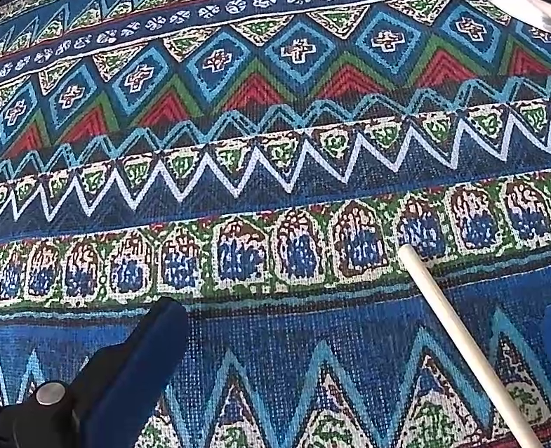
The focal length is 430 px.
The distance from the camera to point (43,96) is 7.3 in.
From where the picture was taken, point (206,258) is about 5.2 in away.
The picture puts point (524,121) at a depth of 5.2 in.
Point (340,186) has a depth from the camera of 5.3 in.
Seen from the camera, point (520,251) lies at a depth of 4.5 in.
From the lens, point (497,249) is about 4.5 in away.
